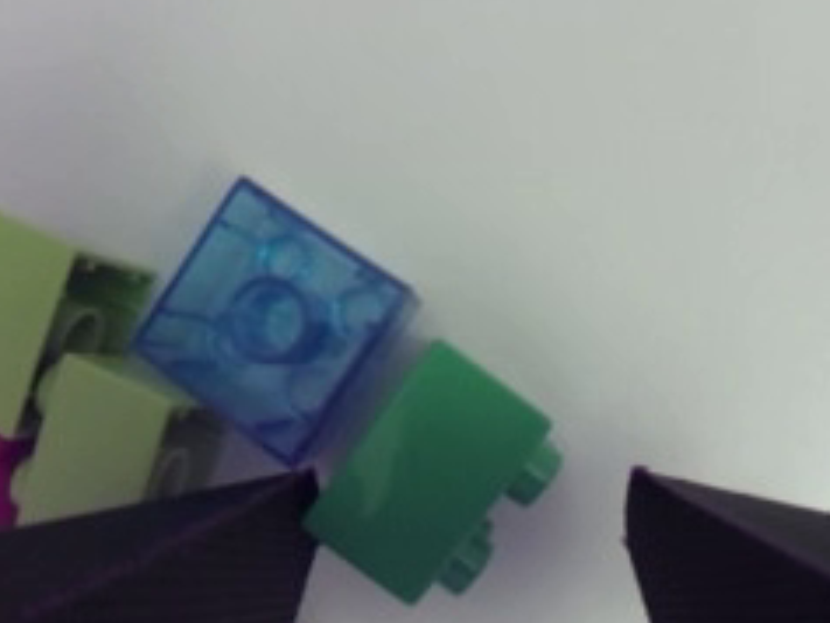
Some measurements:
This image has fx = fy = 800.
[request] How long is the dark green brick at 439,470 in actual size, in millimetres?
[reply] 33 mm
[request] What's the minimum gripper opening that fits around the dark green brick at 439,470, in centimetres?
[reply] 2.1 cm
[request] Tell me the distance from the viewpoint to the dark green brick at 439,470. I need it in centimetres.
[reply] 10.8 cm
